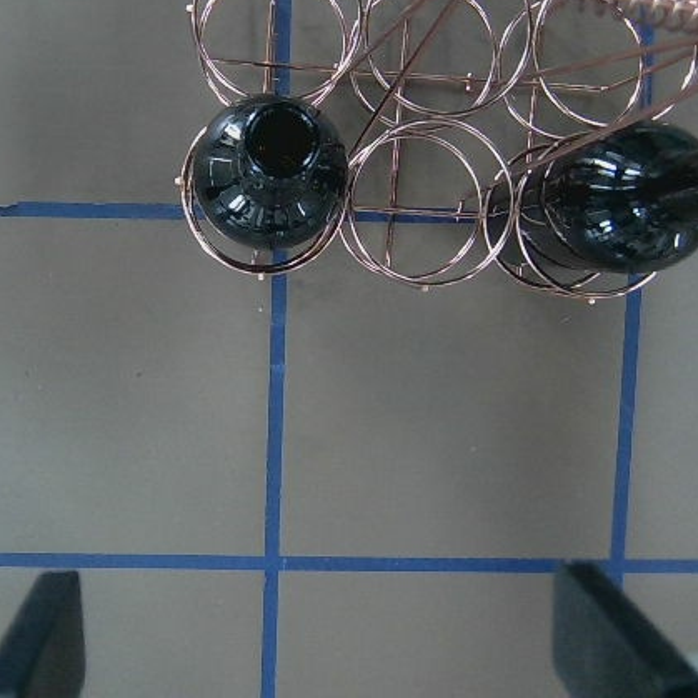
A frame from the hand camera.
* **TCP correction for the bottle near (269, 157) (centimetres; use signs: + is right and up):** (-0.8, +9.6)
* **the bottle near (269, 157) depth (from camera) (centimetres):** 25.4
